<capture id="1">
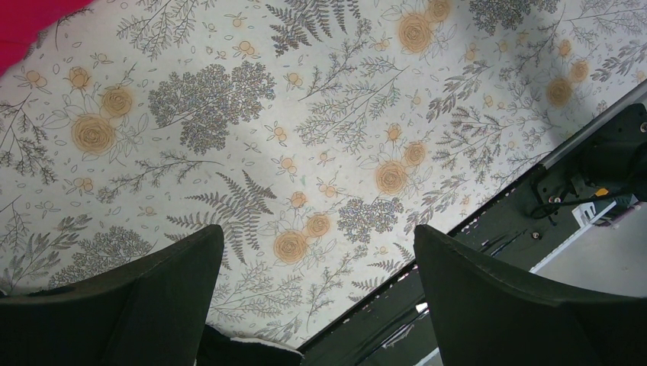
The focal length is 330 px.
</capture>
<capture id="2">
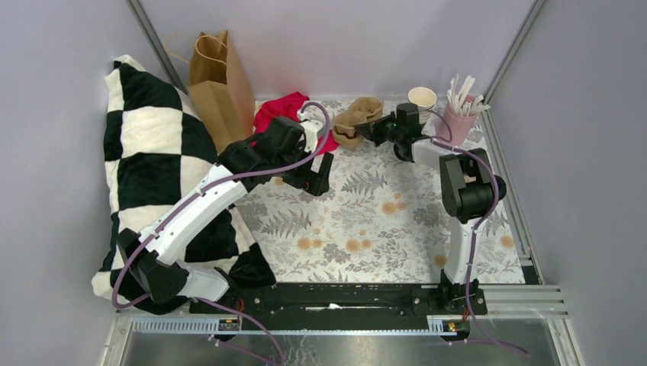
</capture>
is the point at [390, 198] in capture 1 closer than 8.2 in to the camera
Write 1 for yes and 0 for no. 0
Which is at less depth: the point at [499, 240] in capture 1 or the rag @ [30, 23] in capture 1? the rag @ [30, 23] in capture 1
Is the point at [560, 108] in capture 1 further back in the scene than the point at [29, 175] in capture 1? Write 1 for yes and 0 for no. 1
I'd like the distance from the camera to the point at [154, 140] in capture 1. around 13.5 in
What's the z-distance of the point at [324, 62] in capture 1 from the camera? around 14.4 in
